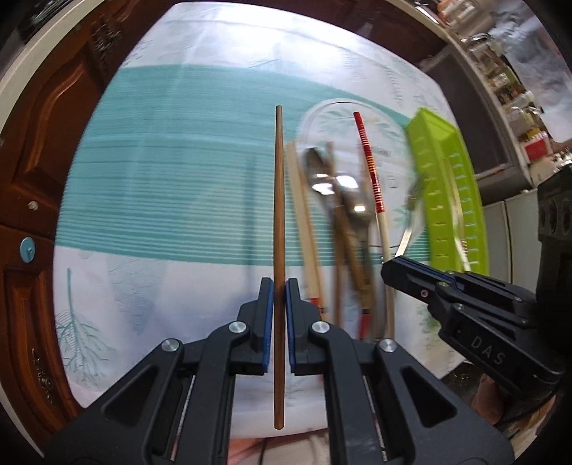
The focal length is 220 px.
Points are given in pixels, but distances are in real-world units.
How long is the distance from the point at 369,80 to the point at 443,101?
288 millimetres

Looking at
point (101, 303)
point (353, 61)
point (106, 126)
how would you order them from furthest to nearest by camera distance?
point (353, 61)
point (106, 126)
point (101, 303)

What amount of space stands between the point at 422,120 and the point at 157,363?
358 millimetres

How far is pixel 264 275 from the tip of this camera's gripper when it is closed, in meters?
0.05

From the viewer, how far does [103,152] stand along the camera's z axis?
16.0 cm

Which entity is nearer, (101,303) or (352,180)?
(101,303)

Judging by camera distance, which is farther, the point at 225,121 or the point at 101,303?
the point at 225,121

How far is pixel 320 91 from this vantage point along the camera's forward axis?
0.24 metres

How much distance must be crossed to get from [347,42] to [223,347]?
488 mm

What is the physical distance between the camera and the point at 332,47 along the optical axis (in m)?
0.28

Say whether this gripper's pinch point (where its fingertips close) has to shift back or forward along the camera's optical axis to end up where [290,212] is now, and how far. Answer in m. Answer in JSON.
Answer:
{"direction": "forward", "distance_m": 0.069}

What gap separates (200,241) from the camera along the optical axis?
17.3 cm

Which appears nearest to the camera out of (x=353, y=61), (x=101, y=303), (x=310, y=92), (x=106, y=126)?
(x=101, y=303)

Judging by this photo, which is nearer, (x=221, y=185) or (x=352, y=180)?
(x=221, y=185)

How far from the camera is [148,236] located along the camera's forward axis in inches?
6.37

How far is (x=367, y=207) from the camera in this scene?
210 mm

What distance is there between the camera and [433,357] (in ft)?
0.71

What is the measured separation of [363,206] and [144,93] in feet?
0.89

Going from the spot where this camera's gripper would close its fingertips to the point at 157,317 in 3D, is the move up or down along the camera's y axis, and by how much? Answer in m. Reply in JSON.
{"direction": "down", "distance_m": 0.042}

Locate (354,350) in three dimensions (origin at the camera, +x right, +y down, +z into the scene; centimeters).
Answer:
(2.6, 4.4, 6.5)

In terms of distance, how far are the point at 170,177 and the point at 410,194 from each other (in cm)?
27.6

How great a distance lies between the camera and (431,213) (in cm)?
24.1

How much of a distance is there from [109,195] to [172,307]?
0.385 feet

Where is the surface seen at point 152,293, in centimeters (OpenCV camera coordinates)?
(-10.5, 5.7, 15.4)

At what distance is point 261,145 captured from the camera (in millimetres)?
205

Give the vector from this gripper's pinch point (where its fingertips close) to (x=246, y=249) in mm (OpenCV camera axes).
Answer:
(-28, -14, 52)

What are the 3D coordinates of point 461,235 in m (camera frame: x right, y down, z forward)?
(0.294, 0.018, 0.265)
